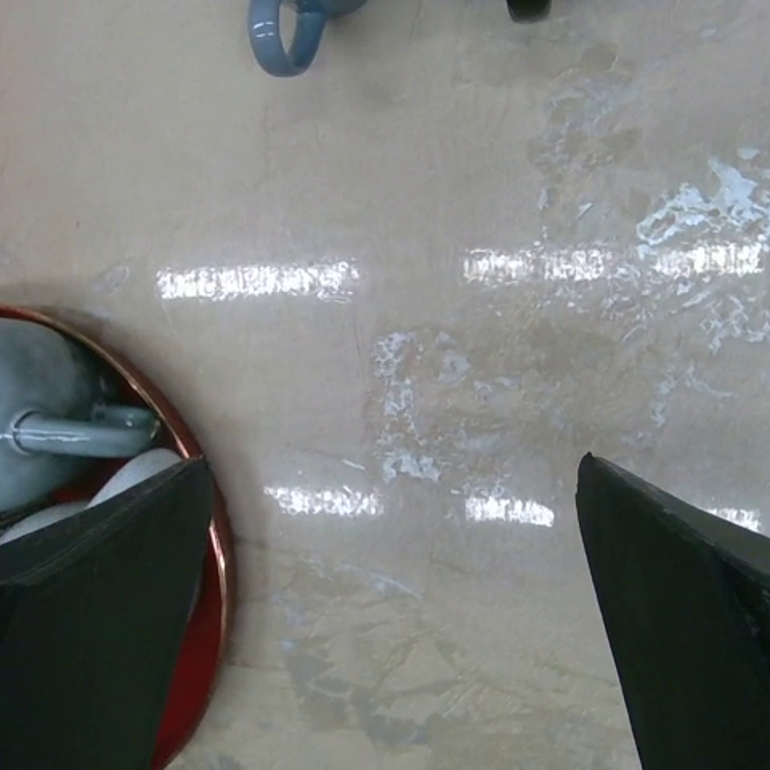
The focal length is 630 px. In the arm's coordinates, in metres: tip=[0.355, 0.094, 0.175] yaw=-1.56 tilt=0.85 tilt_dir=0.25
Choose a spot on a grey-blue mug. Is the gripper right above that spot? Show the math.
Grey-blue mug: pixel (283, 60)
Where the gripper would land: (485, 412)
Error right in the picture ≈ -0.071 m
Error up in the picture ≈ 0.146 m
Picture right, in the arm's axes = (cos(yaw), sin(yaw)) = (cos(-1.56), sin(-1.56)) = (0.011, -1.000)
Picture up, in the arm's axes = (-sin(yaw), cos(yaw)) = (1.000, 0.011)
Move = error right × picture right + error up × picture up = -0.071 × (0.011, -1.000) + 0.146 × (1.000, 0.011) = (0.145, 0.073) m
New position = tip + move = (0.355, 0.094) + (0.145, 0.073) = (0.500, 0.167) m
Length of the move = √(0.145² + 0.073²) = 0.162 m
Lined up (within 0.02 m)? 0.162 ≥ 0.02, so no
